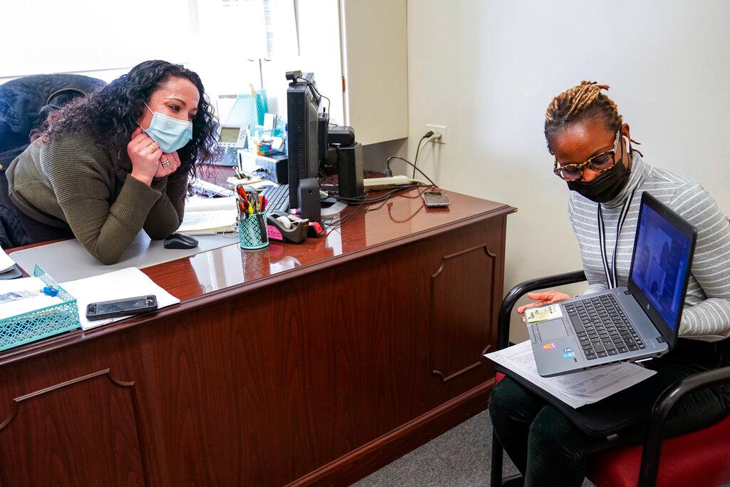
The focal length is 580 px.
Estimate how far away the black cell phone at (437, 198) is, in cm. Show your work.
Opposite edges: (422, 199), (448, 199)
Physical span parallel to the image plane: about 8.5 cm
Apparent span = 448 - 422 = 26 px
Distance = focal length * physical span / apparent span = 580 * 8.5 / 26 = 189.6 cm
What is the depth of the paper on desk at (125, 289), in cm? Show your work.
Opposite edges: (81, 327), (178, 298)
Physical span parallel to the image plane: about 22.6 cm
Apparent span = sqrt((178 - 81)^2 + (327 - 298)^2) = 101 px
Distance = focal length * physical span / apparent span = 580 * 22.6 / 101 = 129.8 cm
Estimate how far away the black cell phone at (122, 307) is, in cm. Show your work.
Opposite edges: (86, 313), (158, 303)
Physical span parallel to the image plane: about 14.8 cm
Apparent span = sqrt((158 - 86)^2 + (313 - 303)^2) = 73 px
Distance = focal length * physical span / apparent span = 580 * 14.8 / 73 = 117.6 cm
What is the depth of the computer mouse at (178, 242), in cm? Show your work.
Opposite edges: (163, 241), (198, 241)
Physical span parallel to the image plane: about 9.5 cm
Apparent span = 198 - 163 = 35 px
Distance = focal length * physical span / apparent span = 580 * 9.5 / 35 = 157.4 cm
